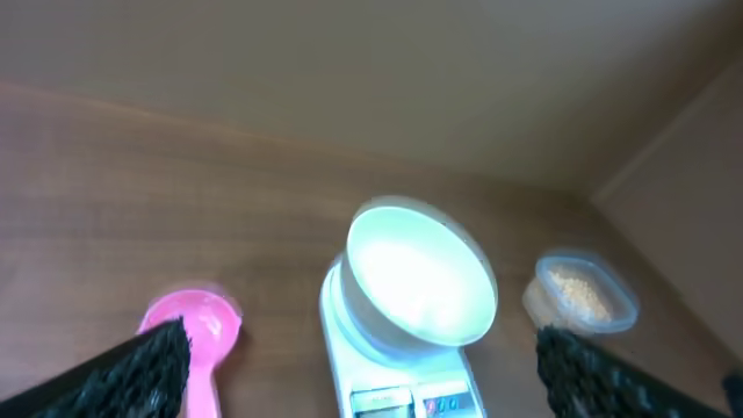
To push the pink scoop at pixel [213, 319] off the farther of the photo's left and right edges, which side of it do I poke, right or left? left
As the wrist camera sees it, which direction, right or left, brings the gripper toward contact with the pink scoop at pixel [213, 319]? left
